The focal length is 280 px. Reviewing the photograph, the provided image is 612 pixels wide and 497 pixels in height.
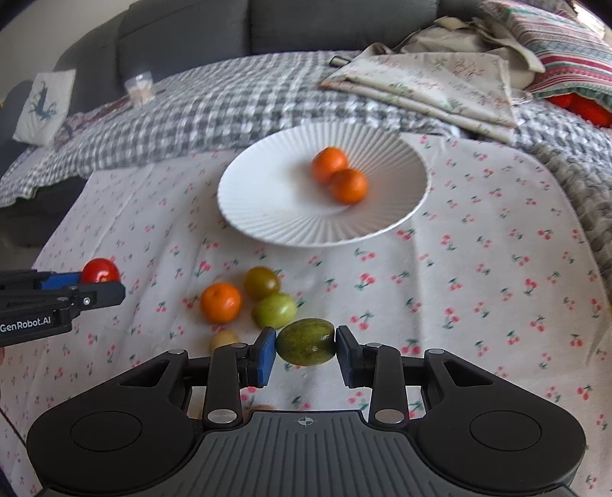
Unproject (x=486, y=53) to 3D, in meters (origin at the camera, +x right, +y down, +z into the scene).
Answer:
(0.335, -0.394, 0.340)

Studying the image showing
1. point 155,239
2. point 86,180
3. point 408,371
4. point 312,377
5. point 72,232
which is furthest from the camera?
point 86,180

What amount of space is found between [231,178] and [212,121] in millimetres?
183

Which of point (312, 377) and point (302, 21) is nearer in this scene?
point (312, 377)

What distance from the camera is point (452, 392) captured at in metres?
0.06

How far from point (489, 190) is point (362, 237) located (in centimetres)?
19.1

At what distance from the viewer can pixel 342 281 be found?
0.782 feet

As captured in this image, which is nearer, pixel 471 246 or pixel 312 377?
pixel 312 377

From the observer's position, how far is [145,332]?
23.1cm

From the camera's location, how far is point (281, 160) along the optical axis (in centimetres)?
32.9

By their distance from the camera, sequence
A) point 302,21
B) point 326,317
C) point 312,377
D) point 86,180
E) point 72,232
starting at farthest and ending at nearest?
point 302,21, point 86,180, point 72,232, point 326,317, point 312,377

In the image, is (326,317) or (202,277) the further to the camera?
(202,277)

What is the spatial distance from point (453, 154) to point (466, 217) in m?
0.11

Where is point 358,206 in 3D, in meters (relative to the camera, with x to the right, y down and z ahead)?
(0.052, -0.059, 0.279)

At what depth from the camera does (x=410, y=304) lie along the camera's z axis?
0.21 metres

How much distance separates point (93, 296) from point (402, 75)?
20.90 inches

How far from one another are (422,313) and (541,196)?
0.695 feet

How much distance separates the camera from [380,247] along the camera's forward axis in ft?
0.84

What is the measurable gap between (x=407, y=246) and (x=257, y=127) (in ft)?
0.93

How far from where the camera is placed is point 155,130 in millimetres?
422

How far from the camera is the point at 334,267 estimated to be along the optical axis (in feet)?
0.81

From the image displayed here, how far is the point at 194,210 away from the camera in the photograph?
326 mm

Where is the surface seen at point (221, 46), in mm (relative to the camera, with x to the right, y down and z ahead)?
(-275, -708, 694)
